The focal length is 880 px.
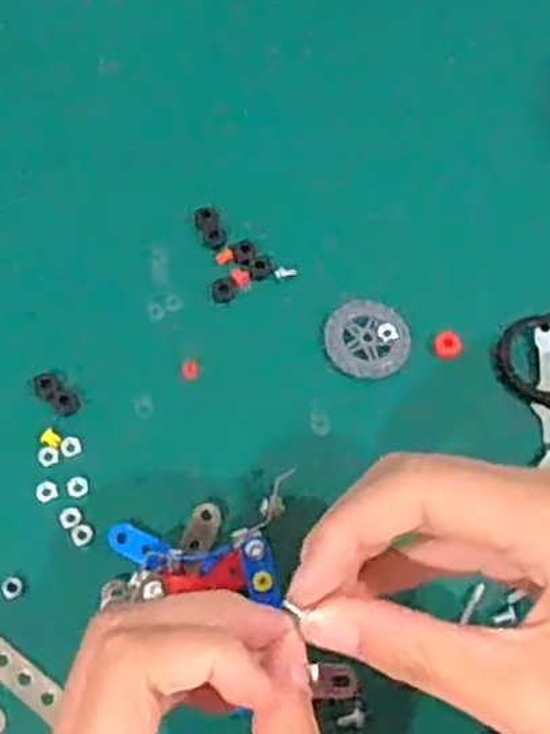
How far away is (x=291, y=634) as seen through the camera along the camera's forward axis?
0.736ft

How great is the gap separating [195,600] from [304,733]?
0.130 feet

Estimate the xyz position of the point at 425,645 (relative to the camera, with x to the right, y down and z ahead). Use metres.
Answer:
(0.037, 0.069, 0.224)

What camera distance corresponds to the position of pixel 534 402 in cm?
34.9

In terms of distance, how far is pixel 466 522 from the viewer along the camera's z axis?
8.68 inches

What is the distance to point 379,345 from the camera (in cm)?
35.3

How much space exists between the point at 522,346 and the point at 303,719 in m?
0.193

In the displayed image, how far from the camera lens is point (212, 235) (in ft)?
1.211

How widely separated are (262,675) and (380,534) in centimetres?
4.4

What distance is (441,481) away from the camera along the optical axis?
0.222m

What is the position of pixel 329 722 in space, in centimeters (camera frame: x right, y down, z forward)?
(1.7, 11.5, 29.3)

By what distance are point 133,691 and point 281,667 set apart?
44mm

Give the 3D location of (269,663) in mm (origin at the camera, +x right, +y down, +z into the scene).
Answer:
(-1, 71, 218)

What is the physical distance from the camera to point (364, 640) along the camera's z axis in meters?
0.227

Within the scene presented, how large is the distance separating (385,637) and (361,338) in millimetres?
150

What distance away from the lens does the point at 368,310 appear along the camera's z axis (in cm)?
35.7

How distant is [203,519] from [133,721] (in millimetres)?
131

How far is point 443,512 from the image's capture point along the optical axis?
22.2 centimetres
